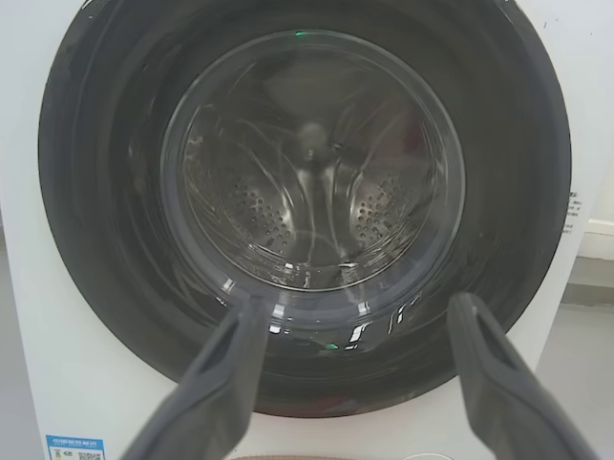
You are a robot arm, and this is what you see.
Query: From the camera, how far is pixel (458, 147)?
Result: roughly 17.7 in
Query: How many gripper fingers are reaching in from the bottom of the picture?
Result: Two fingers
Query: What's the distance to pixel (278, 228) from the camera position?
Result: roughly 21.1 in
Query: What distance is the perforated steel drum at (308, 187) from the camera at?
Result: roughly 20.1 in
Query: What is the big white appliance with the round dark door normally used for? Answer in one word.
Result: Laundry
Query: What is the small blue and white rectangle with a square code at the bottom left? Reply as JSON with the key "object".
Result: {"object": "sticker label"}
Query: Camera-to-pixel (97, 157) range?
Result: roughly 17.6 in
